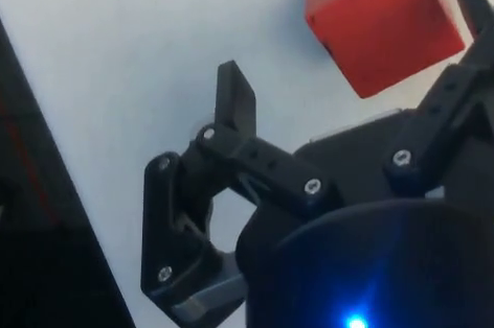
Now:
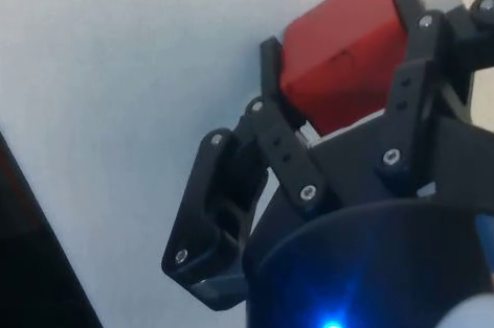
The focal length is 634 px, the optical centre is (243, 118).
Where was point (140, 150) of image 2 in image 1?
[154, 105]
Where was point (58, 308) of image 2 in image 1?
[71, 301]
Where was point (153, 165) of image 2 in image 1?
[165, 120]
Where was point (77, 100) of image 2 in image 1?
[101, 56]
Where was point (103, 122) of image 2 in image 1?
[122, 78]
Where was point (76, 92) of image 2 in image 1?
[100, 49]
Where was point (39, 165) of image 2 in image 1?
[64, 117]
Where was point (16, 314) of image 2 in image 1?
[30, 306]
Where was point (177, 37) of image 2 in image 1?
[190, 0]
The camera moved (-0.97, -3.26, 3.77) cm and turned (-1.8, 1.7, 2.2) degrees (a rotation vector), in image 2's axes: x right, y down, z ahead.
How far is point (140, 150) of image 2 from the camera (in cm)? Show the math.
In image 1: (154, 105)
Lens distortion: small
With the camera's turn undone = (154, 105) rotated by (1.8, -1.7, -2.2) degrees = (134, 89)
Parallax in y = 89 - 150 = -61 px
Pixels from centre = 89 - 118 = -29 px
Depth = (focal length * move down - pixels from centre * move ahead) / parallax = (634 * (-3.26) - (-29) * 3.77) / (-61) = (-2066.84 - (-109.33)) / (-61) = -1957.51 / (-61) = 32.1 cm
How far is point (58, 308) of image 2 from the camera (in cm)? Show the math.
In image 1: (71, 301)
Lens distortion: small
With the camera's turn undone = (71, 301) rotated by (1.8, -1.7, -2.2) degrees = (59, 288)
Parallax in y = 288 - 308 = -20 px
Pixels from centre = 288 - 118 = 170 px
Depth = (focal length * move down - pixels from centre * move ahead) / parallax = (634 * (-3.26) - 170 * 3.77) / (-20) = (-2066.84 - 640.9) / (-20) = -2707.74 / (-20) = 135.4 cm
